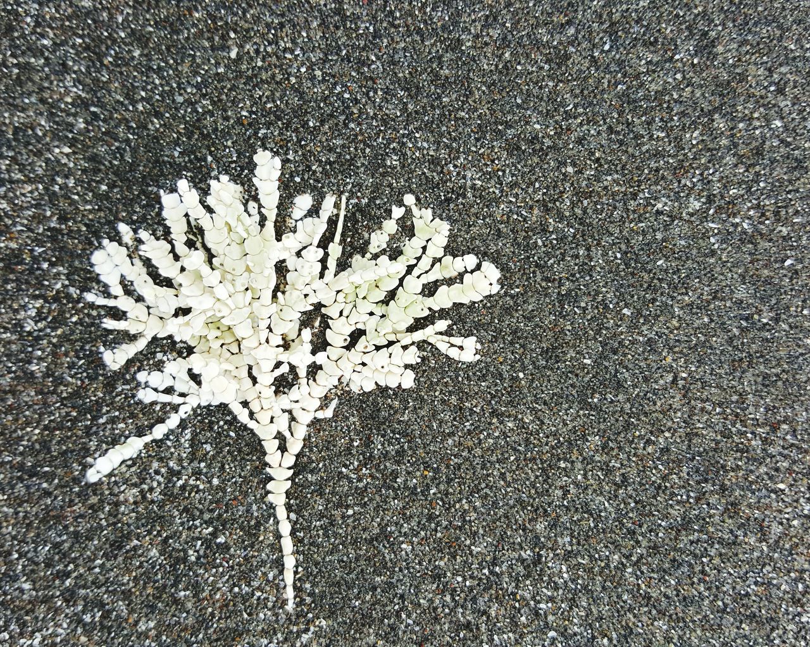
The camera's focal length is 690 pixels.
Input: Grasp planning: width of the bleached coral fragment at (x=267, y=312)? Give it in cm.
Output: about 7.9 centimetres
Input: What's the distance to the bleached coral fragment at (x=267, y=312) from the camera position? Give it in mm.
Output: about 134 millimetres
